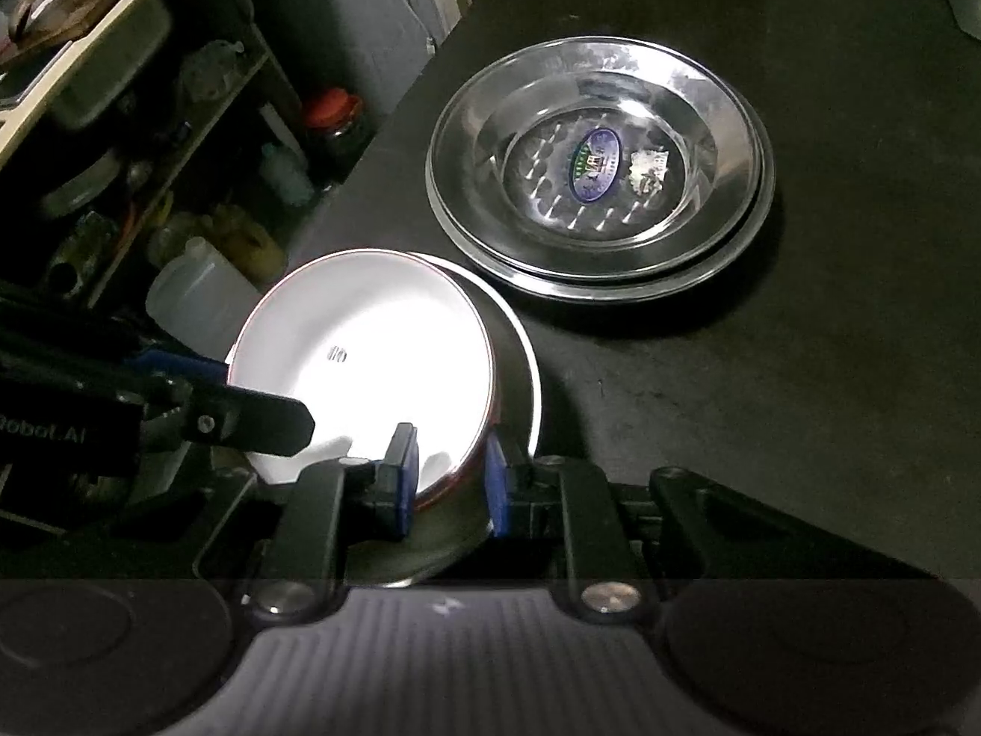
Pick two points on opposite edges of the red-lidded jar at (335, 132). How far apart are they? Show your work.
Actual span ≈ 15.1 cm
Opposite edges: (313, 146), (366, 114)
Span in pixels = √((366 − 313)² + (146 − 114)²) = 62 px
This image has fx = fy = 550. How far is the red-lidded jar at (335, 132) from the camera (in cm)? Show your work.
Distance from the camera = focal length × actual span / span in pixels = 550 × 15.1 / 62 = 134.0 cm
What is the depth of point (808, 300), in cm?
21.6
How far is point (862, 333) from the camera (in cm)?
20.1
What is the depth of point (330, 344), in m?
0.188
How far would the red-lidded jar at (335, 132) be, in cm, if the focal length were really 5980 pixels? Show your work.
Distance from the camera = focal length × actual span / span in pixels = 5980 × 15.1 / 62 = 1456.4 cm
